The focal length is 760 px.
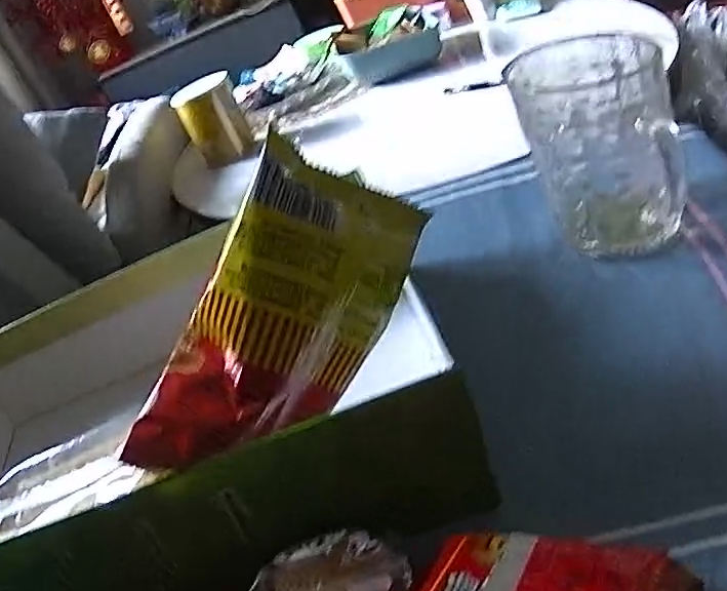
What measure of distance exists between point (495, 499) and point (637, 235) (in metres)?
0.174

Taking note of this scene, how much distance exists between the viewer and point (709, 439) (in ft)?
0.887

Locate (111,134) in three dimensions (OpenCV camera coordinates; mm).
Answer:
(-357, -245, 1058)

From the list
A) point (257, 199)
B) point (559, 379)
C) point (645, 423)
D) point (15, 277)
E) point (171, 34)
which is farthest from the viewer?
point (171, 34)

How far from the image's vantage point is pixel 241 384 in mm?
256

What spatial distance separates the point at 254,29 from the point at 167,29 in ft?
0.990

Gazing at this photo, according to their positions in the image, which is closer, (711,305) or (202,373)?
(202,373)

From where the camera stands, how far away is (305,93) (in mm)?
1134

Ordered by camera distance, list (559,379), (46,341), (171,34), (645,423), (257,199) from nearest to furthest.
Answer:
(257,199), (645,423), (559,379), (46,341), (171,34)

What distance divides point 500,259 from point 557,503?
180 millimetres

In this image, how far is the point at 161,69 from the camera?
7.638 feet

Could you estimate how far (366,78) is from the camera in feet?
3.564

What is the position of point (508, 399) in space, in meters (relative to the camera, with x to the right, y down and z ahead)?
(0.064, 0.044, 0.329)

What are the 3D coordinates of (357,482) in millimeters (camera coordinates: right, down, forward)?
(-2, 65, 263)

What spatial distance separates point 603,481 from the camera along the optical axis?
0.273m

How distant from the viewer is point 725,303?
0.331 metres

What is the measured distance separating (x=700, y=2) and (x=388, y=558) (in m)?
1.079

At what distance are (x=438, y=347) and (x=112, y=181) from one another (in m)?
0.775

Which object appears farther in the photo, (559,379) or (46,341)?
(46,341)

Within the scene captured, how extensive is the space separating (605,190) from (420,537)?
0.646 ft

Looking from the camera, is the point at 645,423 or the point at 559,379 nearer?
the point at 645,423

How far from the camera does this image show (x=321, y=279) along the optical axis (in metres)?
0.263

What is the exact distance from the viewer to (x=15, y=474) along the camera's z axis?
36.2cm
